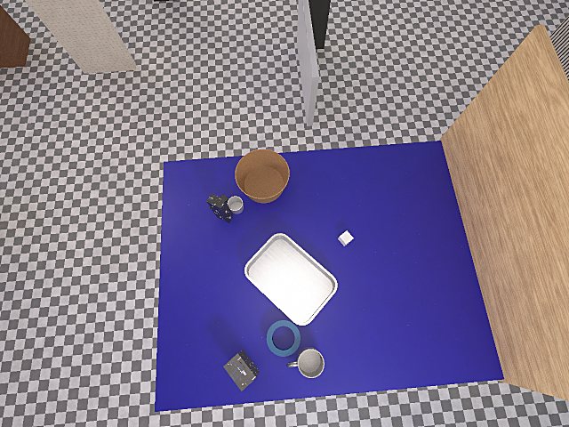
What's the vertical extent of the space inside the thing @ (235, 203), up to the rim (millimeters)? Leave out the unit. 48
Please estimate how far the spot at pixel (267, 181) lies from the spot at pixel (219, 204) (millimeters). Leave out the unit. 282
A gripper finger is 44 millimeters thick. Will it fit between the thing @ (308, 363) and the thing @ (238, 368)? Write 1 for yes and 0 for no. 1
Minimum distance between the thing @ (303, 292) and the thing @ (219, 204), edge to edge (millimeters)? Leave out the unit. 172
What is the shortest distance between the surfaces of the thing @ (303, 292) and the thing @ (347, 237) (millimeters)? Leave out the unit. 127
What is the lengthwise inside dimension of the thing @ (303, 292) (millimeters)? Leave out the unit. 280
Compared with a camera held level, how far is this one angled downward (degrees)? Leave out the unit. 72
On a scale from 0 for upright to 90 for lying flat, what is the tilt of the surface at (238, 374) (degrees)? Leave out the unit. 90
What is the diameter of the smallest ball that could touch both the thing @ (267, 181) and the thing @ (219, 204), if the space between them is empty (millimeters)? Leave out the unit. 77
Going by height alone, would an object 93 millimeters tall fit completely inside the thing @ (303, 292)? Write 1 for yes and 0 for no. 0
